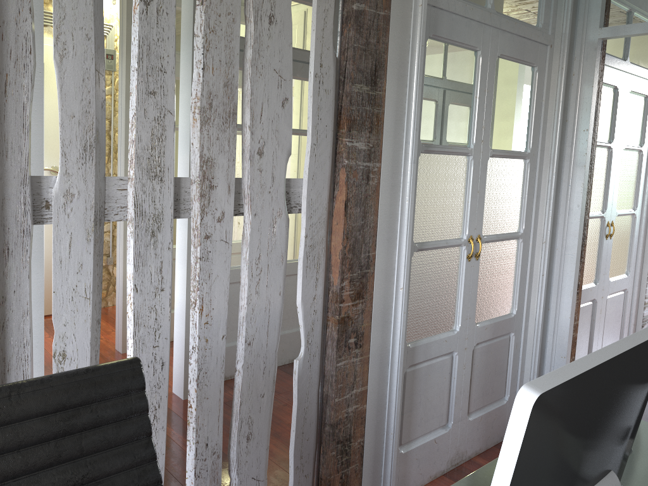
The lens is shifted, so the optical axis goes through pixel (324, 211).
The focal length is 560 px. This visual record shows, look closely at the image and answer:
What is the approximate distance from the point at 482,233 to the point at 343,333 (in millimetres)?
1001

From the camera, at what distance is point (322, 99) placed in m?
1.90

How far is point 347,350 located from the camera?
205cm

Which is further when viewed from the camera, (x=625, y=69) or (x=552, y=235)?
(x=625, y=69)

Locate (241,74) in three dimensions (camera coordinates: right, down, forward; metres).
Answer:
(-0.65, -1.08, 4.41)

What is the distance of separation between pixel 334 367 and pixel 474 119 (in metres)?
1.26

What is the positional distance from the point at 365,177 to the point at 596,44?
1665 millimetres

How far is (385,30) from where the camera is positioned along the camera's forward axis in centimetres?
200

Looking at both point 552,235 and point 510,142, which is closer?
point 510,142

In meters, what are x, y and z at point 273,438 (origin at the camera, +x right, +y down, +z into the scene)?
(-0.26, 1.18, 2.91)

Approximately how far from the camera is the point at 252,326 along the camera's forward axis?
71.1 inches

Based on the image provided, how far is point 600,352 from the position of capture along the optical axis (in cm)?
81

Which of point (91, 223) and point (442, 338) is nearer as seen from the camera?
point (91, 223)

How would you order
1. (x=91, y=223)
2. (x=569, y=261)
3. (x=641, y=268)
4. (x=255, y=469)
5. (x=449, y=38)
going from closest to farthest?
(x=91, y=223)
(x=255, y=469)
(x=449, y=38)
(x=569, y=261)
(x=641, y=268)

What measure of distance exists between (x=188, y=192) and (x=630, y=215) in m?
3.39

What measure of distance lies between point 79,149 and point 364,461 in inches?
62.3

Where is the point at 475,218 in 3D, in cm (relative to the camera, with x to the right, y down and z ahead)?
(70, 3, 259)

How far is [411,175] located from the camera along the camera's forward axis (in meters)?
2.14

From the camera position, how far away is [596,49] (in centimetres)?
285

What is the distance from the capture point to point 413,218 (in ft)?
7.52

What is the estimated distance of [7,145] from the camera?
4.20 ft

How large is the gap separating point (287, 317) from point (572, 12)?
255 cm

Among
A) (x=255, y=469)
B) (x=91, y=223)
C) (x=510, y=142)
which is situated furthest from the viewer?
(x=510, y=142)
